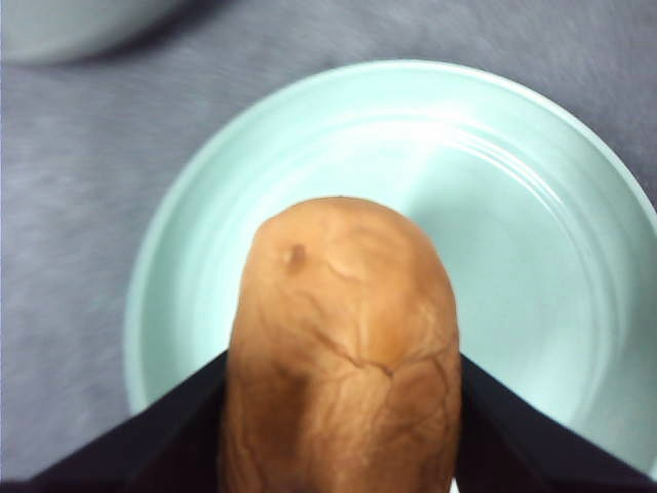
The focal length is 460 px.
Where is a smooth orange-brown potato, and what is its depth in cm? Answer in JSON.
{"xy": [343, 380], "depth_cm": 8.0}
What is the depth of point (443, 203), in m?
0.191
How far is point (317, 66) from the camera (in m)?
0.222
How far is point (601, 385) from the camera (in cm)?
16.9
